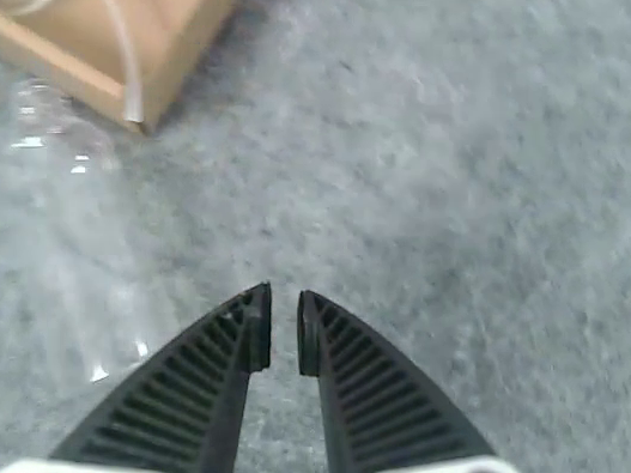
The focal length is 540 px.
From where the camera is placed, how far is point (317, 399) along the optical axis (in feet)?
0.766

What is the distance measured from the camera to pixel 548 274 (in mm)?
255

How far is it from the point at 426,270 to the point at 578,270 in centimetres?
7.6

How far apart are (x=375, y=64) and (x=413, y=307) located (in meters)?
0.114

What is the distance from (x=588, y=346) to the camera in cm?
25.5

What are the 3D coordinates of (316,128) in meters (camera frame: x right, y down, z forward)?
(0.001, -0.049, 0.244)

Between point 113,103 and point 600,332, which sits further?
point 600,332

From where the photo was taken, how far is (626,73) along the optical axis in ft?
0.882

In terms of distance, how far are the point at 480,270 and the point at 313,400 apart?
0.097 metres

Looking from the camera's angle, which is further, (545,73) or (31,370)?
(545,73)

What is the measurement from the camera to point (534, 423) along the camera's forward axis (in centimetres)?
24.8

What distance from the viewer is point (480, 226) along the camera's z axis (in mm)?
252

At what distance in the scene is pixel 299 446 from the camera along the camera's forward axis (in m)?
0.231

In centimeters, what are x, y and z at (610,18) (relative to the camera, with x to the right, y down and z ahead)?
(15.0, -11.1, 27.0)

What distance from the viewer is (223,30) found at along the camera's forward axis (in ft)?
0.788

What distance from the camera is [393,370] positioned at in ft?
0.342

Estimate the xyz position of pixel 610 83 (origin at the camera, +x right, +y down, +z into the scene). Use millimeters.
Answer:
(148, -77, 267)

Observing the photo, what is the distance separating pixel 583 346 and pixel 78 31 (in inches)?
10.54

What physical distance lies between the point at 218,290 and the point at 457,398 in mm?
117

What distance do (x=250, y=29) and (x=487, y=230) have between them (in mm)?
143

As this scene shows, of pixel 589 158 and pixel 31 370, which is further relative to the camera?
pixel 589 158
